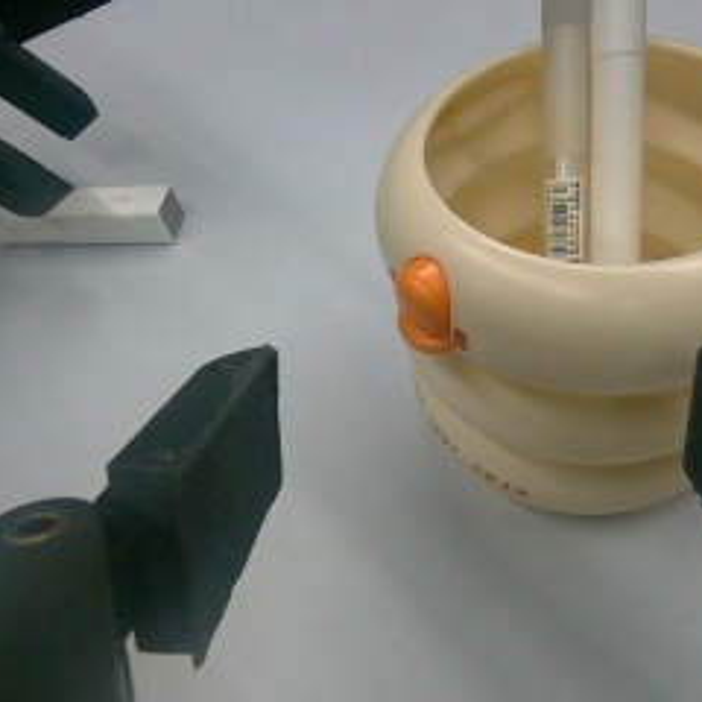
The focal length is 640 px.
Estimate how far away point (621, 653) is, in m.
0.166
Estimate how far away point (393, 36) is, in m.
0.363
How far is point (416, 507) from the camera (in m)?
0.197
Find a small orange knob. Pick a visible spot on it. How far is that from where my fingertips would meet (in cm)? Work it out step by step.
Where the fingertips would meet: at (475, 398), depth ≈ 11.2 cm
Small orange knob: at (425, 320), depth ≈ 13.0 cm
Forward = object depth − fingertip depth = 13.0 − 11.2 = 1.8 cm
Right of the fingertips ≈ -0.9 cm
Down from the fingertips ≈ -1.5 cm
Distance = √(forward² + right² + down²) = √(1.8² + (-0.9)² + (-1.5)²) = 2.5 cm
